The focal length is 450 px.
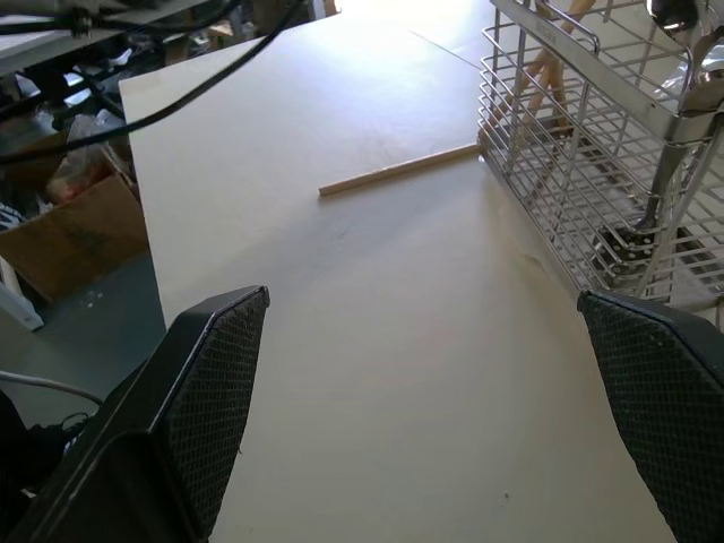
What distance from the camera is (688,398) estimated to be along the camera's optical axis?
6.6 centimetres

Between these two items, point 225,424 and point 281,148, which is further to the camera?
point 281,148

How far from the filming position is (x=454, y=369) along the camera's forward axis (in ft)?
0.840

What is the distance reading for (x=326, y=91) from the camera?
1.723 ft

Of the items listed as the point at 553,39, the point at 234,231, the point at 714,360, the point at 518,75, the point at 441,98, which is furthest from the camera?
the point at 441,98

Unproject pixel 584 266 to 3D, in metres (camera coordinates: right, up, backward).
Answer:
(0.148, 0.003, -0.286)

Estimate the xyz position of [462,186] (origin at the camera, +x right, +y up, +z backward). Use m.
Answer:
(0.089, 0.071, -0.373)

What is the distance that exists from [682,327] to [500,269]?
9.33 inches

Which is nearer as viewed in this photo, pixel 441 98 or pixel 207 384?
pixel 207 384

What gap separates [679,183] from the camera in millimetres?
185

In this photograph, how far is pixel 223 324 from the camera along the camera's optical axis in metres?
0.075

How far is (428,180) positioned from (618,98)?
0.213 m

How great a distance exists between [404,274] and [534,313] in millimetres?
89

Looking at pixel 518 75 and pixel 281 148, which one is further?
pixel 281 148

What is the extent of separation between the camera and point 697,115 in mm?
148

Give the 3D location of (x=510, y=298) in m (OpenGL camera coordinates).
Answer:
(0.099, -0.017, -0.285)

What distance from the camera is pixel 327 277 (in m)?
0.322

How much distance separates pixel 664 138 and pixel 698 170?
31 mm

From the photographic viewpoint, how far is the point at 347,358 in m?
0.271

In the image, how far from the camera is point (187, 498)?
0.061 metres

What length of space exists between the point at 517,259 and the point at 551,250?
2.4cm

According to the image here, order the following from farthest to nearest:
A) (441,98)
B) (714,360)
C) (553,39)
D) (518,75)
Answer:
(441,98) > (518,75) > (553,39) > (714,360)

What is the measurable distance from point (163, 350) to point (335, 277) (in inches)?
9.98
